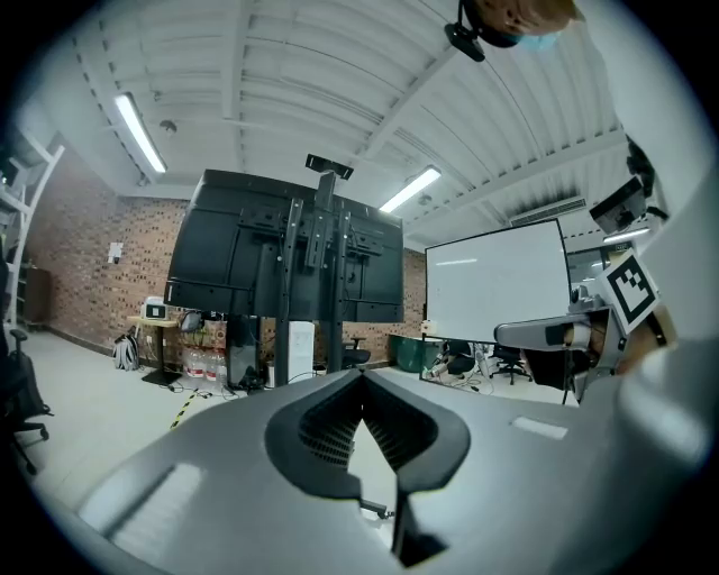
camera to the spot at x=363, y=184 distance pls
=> 84.1 in
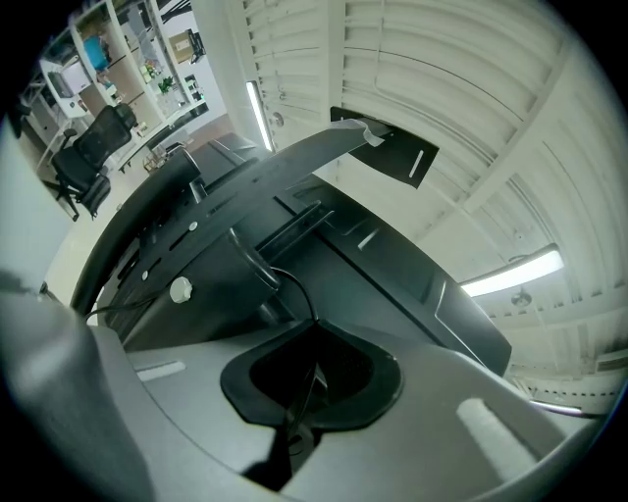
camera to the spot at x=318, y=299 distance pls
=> 7.0 in
